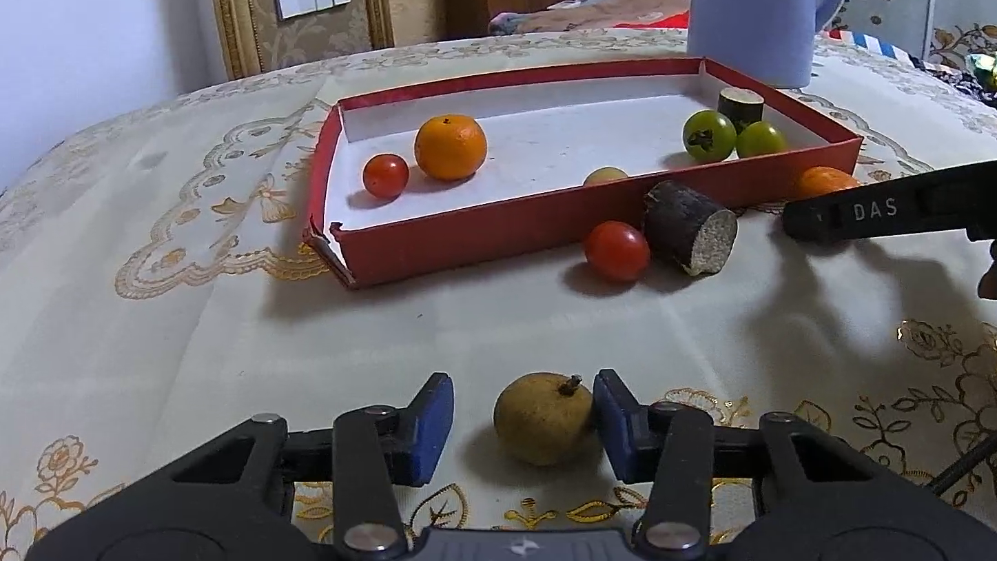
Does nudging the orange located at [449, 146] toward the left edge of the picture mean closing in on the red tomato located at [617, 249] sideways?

no

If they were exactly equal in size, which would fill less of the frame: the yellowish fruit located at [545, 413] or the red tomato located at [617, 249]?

the red tomato

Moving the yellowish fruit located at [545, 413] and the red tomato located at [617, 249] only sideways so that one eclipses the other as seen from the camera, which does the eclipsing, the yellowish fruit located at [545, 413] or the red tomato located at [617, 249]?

the yellowish fruit

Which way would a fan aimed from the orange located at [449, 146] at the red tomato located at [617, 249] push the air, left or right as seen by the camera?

right

